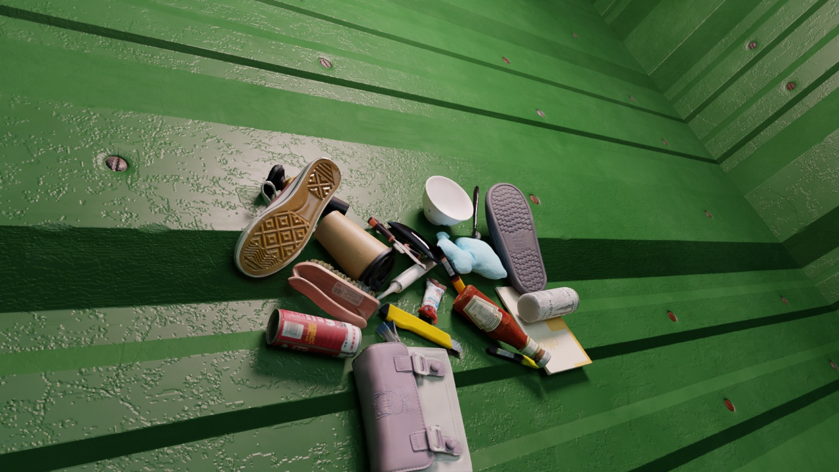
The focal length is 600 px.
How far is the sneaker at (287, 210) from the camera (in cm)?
98.0
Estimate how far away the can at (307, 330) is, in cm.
89.4
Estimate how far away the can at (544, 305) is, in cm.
123.5
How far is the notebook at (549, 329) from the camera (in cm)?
123.4
